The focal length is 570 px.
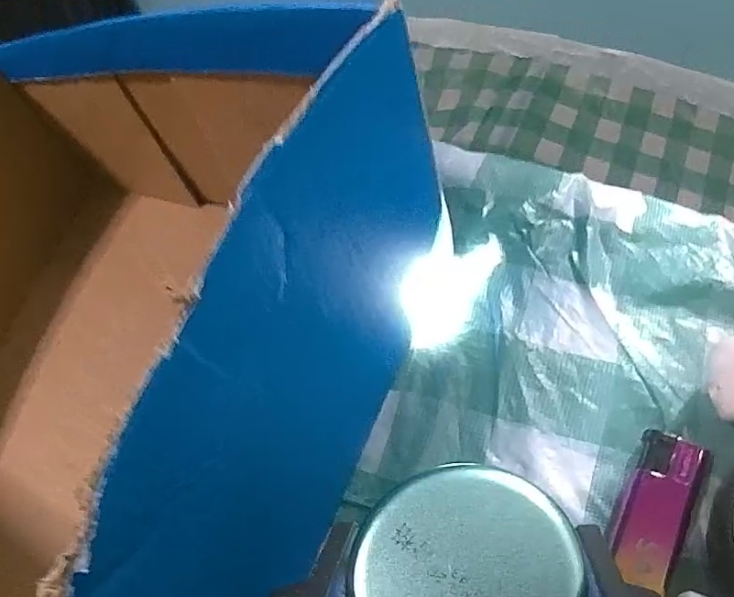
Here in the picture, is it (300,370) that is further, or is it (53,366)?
(53,366)

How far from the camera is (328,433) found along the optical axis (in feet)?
0.504

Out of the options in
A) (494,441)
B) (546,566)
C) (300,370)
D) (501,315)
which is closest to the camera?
(546,566)

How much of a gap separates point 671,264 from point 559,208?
49 millimetres

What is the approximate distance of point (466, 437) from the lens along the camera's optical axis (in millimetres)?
178

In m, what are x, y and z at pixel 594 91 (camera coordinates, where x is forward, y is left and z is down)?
(0.673, -0.285, -0.286)

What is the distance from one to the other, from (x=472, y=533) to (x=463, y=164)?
0.558 ft

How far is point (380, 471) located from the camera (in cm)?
18.0

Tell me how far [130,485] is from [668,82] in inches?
30.36

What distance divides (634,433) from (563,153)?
1.796ft

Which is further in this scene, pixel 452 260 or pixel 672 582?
pixel 452 260

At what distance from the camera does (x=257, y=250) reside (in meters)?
0.101

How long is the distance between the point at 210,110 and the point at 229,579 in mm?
150

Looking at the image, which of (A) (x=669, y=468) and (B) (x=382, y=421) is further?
(B) (x=382, y=421)

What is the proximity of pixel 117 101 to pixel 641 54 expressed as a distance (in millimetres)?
676

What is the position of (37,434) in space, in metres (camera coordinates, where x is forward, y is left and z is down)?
(0.228, 0.157, 0.054)

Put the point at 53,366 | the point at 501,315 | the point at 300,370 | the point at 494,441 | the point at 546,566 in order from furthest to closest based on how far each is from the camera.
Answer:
the point at 53,366 > the point at 501,315 > the point at 494,441 > the point at 300,370 > the point at 546,566

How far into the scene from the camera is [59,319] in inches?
10.11

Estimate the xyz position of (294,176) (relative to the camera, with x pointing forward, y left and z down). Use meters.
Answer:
(0.105, 0.014, -0.023)

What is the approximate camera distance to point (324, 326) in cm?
13.5

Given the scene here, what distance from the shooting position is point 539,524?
0.099 metres

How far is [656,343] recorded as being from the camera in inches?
6.97

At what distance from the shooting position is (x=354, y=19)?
0.127 m
